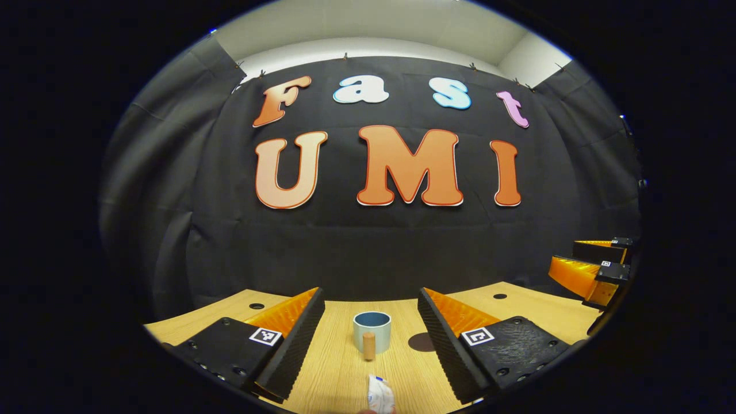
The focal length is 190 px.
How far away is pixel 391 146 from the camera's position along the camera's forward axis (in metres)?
0.696

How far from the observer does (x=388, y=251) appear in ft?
2.296

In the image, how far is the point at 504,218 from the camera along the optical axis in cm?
68.7

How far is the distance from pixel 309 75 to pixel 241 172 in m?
0.733

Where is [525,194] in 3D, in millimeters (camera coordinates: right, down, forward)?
(811, -90, 686)

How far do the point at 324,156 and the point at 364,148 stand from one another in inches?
6.52

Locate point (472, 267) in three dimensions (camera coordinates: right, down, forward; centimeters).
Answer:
(46.9, 29.3, 69.2)

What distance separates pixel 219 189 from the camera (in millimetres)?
695

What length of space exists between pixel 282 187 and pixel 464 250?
0.829m

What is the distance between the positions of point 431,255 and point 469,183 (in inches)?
15.07

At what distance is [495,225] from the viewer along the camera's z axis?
2.259 ft

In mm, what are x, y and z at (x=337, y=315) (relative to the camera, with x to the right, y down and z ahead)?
(-103, 411, 531)

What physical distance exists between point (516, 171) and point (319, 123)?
1.001m

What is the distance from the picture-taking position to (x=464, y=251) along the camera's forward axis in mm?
690

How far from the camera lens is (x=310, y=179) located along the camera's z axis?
0.698 metres

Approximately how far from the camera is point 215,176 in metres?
0.698

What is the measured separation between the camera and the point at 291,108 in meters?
0.752

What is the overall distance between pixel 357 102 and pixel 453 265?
0.959 metres
